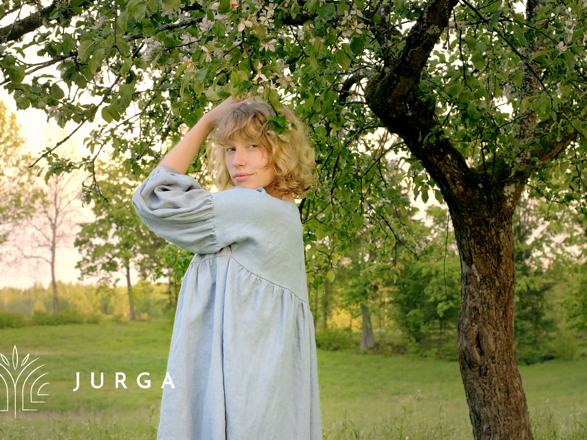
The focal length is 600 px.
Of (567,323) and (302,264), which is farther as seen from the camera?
(567,323)

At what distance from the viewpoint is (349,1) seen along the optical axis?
2.50 metres

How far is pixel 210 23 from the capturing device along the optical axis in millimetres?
2380

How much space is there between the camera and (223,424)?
1.88m

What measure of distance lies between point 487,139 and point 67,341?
66.8 feet

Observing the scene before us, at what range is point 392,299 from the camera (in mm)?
20972

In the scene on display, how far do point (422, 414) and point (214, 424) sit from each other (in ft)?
25.5

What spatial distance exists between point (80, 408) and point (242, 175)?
509 inches

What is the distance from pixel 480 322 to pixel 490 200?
31.5 inches

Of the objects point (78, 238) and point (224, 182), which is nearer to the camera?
point (224, 182)

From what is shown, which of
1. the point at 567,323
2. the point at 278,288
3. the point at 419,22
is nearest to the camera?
the point at 278,288

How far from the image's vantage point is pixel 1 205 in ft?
68.0

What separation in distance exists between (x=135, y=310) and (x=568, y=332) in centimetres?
1707

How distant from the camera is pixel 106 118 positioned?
87.9 inches

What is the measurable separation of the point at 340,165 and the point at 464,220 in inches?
41.9

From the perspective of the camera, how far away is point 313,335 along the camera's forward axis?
2.18 meters

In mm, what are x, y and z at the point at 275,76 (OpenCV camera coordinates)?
(-58, -483, 2025)

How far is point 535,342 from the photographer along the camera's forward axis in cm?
2016

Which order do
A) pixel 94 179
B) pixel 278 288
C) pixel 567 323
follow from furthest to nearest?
pixel 567 323 > pixel 94 179 > pixel 278 288

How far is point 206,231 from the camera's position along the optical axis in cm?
192

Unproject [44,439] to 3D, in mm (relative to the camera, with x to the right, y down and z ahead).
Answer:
(-2575, 2269, 6350)

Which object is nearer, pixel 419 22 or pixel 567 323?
pixel 419 22

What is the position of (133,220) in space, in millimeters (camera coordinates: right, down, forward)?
(-5571, 19, 21257)
